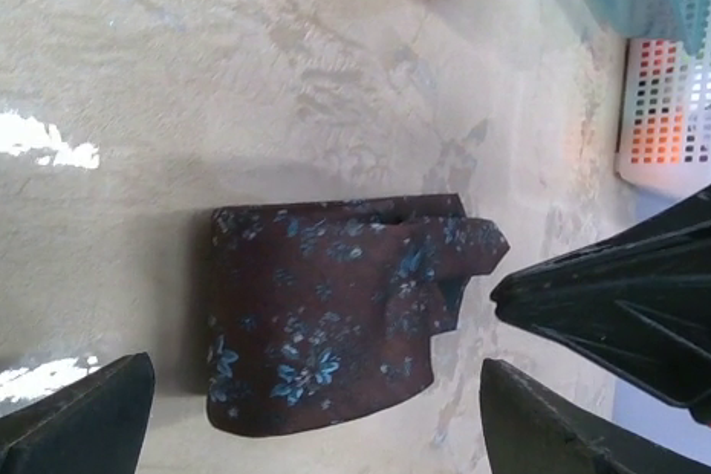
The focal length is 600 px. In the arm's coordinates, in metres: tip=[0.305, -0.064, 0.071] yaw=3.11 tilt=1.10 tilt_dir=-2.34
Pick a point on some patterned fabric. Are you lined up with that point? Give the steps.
Patterned fabric: at (331, 298)
Where the gripper would land if lowered straight down: (212, 345)
Gap right in the image ≈ 0.026 m
Gap up in the image ≈ 0.013 m
Image right, in the arm's axes = (cos(yaw), sin(yaw)) = (cos(3.11), sin(3.11)) = (-1.000, 0.032)
Image up, in the arm's axes = (-sin(yaw), cos(yaw)) = (-0.032, -1.000)
Move = gap right * image right + gap up * image up = 0.026 * (-1.000, 0.032) + 0.013 * (-0.032, -1.000) = (-0.026, -0.012) m
Goal = tip + move = (0.305, -0.064) + (-0.026, -0.012) = (0.279, -0.076) m
Length of the move = sqrt((-0.026)^2 + (-0.012)^2) = 0.029 m
Lined up (within 0.02 m)? 0.029 >= 0.02, so no
